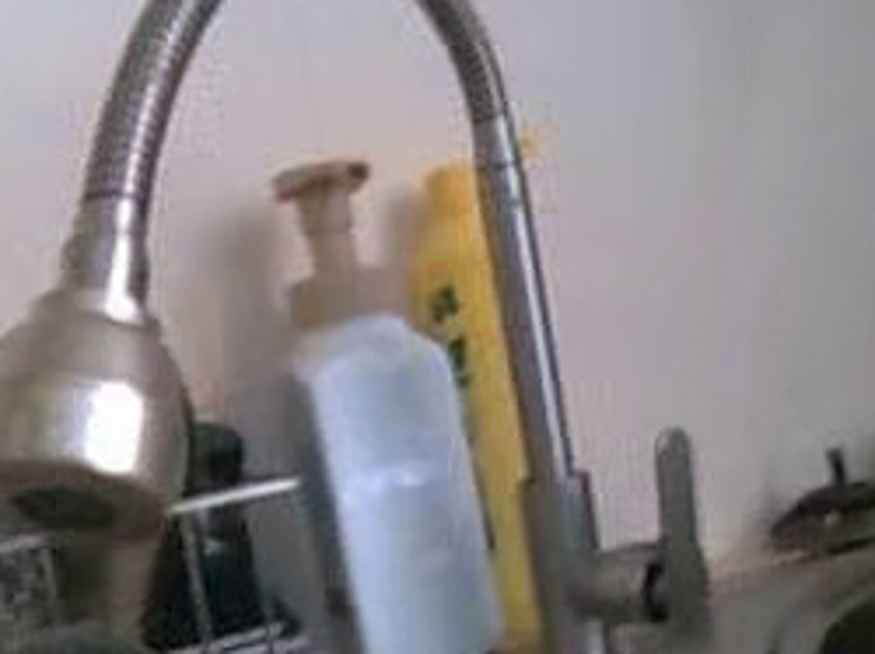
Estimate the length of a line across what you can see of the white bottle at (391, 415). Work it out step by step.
Real span ≈ 5.5 cm
Opposite edges: (309, 435), (455, 400)
Apparent span = √((455 − 309)² + (435 − 400)²) = 150 px
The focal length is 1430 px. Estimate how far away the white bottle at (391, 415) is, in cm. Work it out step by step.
Depth = focal length × real span / apparent span = 1430 × 5.5 / 150 = 52.4 cm
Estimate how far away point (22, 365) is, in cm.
27.0
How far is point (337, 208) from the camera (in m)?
0.525
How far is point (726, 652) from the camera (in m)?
0.518
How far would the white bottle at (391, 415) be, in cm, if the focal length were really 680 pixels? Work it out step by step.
Depth = focal length × real span / apparent span = 680 × 5.5 / 150 = 24.9 cm
